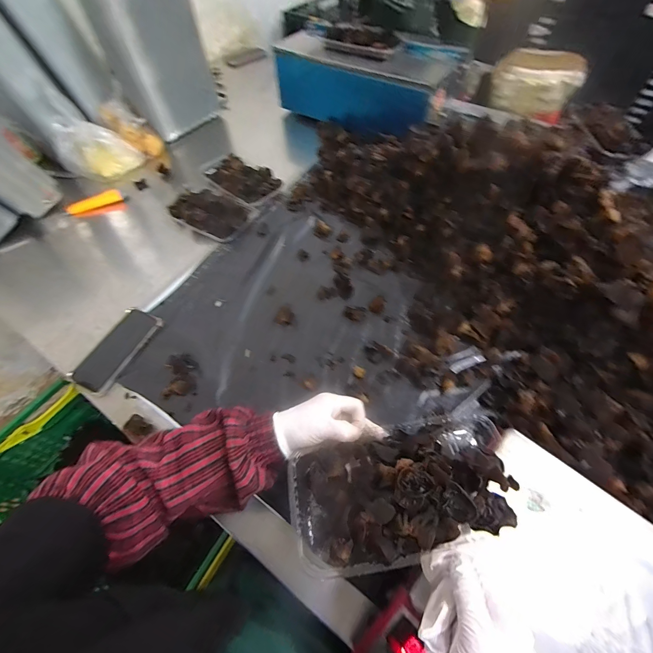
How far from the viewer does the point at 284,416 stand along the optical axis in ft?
1.229

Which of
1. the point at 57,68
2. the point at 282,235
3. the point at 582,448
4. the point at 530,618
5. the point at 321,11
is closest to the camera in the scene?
the point at 530,618

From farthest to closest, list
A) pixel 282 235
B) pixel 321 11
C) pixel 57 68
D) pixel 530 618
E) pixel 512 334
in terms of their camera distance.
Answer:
pixel 321 11, pixel 57 68, pixel 282 235, pixel 512 334, pixel 530 618

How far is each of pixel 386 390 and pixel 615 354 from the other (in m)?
0.365

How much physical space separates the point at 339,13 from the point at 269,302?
1841 millimetres

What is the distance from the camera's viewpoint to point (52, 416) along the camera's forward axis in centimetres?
85.1

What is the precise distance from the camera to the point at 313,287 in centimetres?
64.0

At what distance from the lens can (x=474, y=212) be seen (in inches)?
23.28

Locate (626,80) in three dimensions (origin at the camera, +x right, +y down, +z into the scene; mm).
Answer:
(1631, -1337, 1717)

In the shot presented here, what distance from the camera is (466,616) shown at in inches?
9.36

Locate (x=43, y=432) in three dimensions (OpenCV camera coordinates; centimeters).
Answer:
(-76.7, 28.8, 85.6)

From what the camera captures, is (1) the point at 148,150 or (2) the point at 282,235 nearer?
(2) the point at 282,235

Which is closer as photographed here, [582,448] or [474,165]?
[582,448]

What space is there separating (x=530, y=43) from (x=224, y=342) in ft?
7.951

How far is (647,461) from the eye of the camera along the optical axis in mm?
437

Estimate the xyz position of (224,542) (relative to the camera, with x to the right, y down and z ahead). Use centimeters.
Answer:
(-20.1, 42.8, 62.4)

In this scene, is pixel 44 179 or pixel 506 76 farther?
pixel 506 76

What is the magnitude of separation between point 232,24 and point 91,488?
67.06 inches

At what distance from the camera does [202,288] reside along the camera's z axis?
0.645m

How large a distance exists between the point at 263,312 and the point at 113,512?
378 mm

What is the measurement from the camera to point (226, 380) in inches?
21.51

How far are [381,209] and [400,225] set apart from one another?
0.071 m

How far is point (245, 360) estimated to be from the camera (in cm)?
56.4
